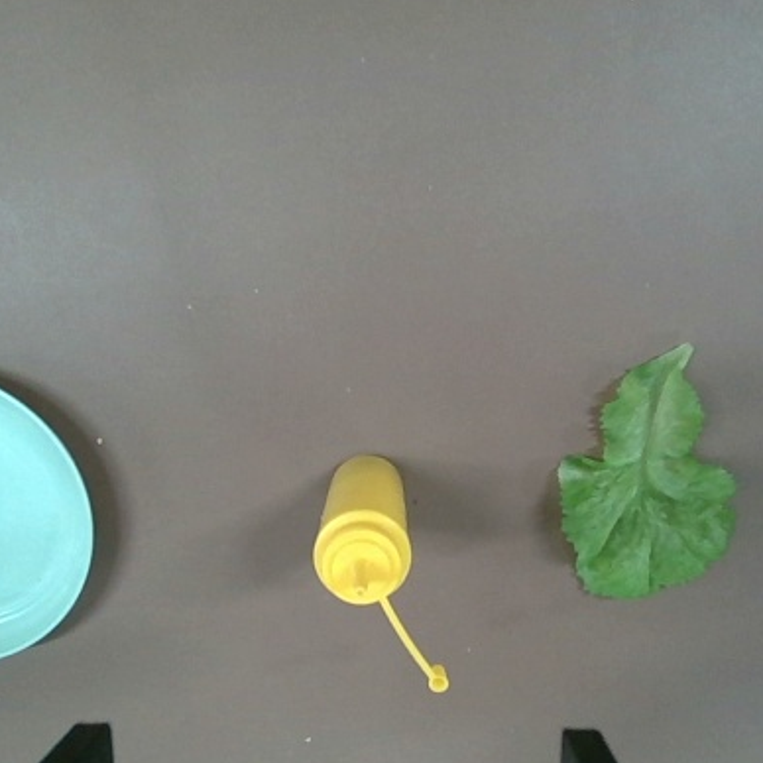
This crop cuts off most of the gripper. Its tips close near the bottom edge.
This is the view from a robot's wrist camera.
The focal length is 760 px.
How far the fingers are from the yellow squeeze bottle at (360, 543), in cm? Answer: 19.3 centimetres
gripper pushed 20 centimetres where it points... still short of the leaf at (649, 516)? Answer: yes
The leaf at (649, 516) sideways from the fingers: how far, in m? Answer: right: 0.182 metres
